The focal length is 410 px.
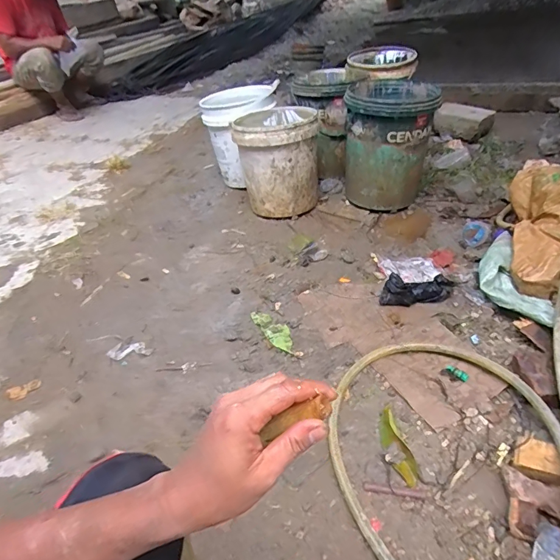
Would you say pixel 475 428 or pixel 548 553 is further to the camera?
pixel 475 428

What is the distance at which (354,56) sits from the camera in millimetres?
1974

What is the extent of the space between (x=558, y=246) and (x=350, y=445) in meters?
0.737

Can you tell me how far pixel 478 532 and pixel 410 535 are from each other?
10.6 centimetres

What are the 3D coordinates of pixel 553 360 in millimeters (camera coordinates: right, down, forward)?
(551, 162, 836)

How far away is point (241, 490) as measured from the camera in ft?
1.011

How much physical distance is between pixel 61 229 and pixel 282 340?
1.110 metres

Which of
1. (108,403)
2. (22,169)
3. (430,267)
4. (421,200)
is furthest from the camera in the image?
(22,169)

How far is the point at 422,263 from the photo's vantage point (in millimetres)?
1257

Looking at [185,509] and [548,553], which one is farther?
[548,553]

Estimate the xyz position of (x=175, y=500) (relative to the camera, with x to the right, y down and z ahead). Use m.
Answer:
(-0.080, 0.167, 0.315)

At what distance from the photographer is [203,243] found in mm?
1496

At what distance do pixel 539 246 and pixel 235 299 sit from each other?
82.7 centimetres

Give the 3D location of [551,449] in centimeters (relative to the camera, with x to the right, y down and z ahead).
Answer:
(46.0, 28.7, 70.1)

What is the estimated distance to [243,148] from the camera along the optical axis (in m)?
1.435

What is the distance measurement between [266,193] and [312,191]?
0.598 ft

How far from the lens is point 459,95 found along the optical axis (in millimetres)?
2347

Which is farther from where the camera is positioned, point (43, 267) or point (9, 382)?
point (43, 267)

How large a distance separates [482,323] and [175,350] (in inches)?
30.58

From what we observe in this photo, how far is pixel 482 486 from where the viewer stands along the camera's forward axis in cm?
70.8

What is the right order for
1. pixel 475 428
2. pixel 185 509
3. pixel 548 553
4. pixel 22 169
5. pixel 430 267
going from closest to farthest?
pixel 185 509 → pixel 548 553 → pixel 475 428 → pixel 430 267 → pixel 22 169

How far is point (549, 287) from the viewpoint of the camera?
103.9cm

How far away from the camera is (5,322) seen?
1.198m
